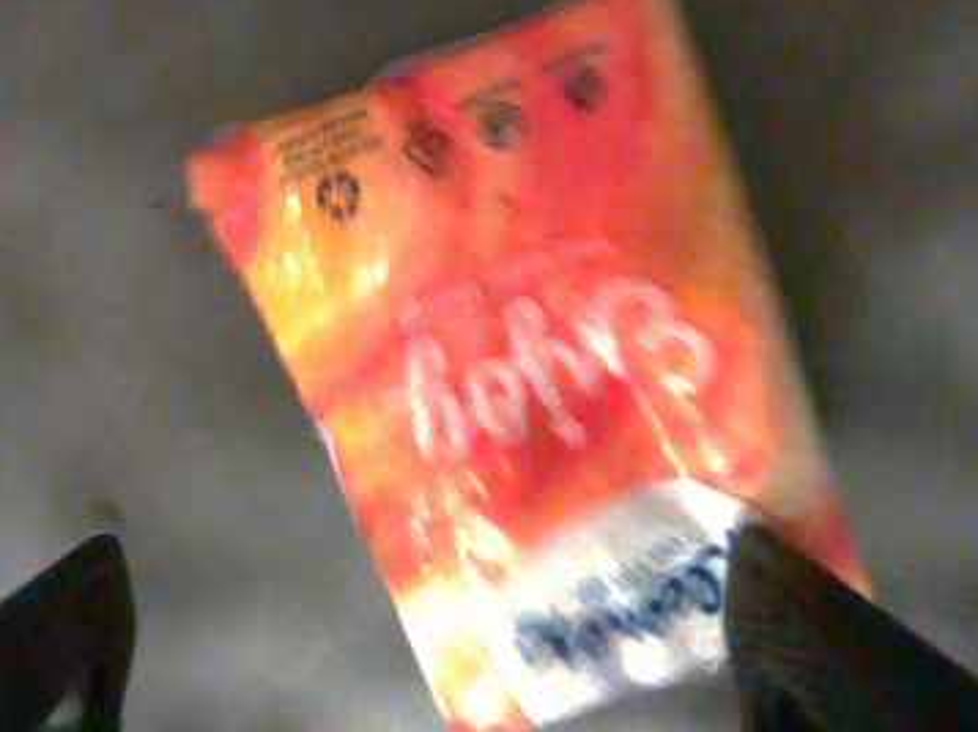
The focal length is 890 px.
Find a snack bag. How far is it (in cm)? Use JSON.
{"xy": [483, 226], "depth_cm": 8.3}
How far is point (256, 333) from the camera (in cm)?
12.1
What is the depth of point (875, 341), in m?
0.11
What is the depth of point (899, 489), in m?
0.12
